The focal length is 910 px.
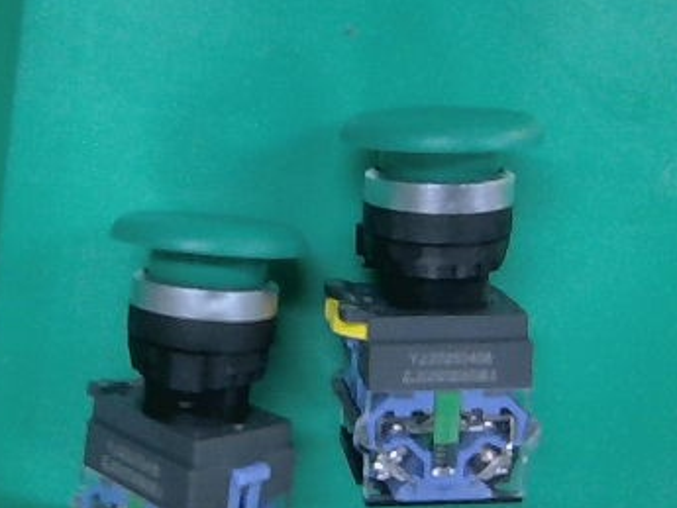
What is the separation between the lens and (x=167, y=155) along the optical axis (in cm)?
19.5

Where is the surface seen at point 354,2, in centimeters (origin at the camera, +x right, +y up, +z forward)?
(0.3, 5.3, 19.5)

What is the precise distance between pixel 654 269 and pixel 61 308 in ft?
0.44

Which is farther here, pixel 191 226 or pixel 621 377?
pixel 621 377

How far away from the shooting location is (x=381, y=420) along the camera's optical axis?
0.19 m

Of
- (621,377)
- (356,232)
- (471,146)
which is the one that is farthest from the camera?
(621,377)

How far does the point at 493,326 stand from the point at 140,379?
0.07 m

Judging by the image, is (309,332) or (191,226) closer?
(191,226)

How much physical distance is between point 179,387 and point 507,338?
6.5 centimetres

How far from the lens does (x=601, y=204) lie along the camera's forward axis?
21.1cm

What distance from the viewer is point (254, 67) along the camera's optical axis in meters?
0.19

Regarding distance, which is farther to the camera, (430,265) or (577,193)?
(577,193)

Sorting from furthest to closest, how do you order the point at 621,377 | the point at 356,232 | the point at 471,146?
1. the point at 621,377
2. the point at 356,232
3. the point at 471,146

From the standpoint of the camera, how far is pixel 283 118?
197 mm

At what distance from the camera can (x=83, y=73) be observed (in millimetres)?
188

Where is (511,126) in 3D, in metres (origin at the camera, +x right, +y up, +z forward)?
(0.035, 0.026, 0.191)

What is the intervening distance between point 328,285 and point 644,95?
0.264 ft

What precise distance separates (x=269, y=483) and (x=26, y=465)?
0.06 meters

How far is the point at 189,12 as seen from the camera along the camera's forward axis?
7.46 inches

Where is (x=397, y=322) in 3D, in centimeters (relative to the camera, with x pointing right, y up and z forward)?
(1.1, -1.3, 18.2)

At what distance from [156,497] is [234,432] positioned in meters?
0.02

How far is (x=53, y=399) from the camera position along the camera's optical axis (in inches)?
7.91

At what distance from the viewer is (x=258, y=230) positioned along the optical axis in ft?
0.62
